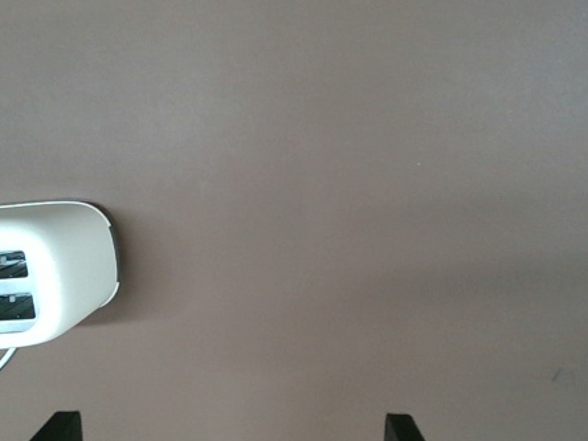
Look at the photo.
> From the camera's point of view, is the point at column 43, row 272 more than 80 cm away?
No.
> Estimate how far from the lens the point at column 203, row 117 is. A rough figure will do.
61 cm.
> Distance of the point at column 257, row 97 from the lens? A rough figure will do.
60 cm.
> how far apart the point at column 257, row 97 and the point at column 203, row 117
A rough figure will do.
7 cm.
